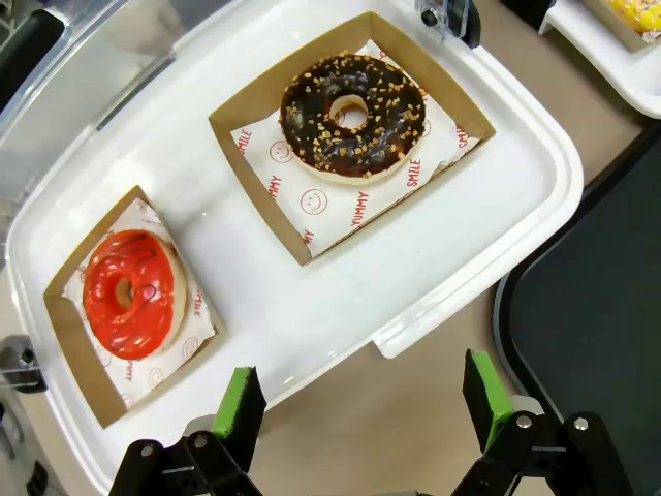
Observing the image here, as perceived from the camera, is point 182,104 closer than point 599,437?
No

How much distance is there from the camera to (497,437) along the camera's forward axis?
3.51 inches

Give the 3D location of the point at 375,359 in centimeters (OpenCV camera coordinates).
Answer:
(2.9, 6.7, 23.2)

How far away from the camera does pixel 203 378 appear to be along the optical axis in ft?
0.811

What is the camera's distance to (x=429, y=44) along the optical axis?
23.9 cm

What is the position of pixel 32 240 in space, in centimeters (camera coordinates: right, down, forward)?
(-31.2, -1.4, 30.4)

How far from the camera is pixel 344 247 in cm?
24.0

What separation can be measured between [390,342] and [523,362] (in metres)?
0.091

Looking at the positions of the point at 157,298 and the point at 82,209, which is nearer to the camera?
the point at 157,298

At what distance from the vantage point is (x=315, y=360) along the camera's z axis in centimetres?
23.3

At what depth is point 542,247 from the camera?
219 mm

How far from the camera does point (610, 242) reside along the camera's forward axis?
0.686ft

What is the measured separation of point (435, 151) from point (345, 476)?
0.226 metres

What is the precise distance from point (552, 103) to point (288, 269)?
231mm

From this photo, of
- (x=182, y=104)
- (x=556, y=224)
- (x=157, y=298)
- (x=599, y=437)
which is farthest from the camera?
(x=182, y=104)

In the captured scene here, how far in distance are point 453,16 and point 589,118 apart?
0.430ft

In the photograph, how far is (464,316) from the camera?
0.225 metres

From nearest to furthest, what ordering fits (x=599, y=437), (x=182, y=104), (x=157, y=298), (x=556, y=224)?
(x=599, y=437), (x=556, y=224), (x=157, y=298), (x=182, y=104)

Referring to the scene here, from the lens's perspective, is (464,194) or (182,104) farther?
(182,104)

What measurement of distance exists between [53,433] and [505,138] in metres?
0.489

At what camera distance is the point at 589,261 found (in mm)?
211

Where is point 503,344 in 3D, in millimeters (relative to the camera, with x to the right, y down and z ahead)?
(107, 56, 211)

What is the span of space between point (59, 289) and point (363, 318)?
0.867ft
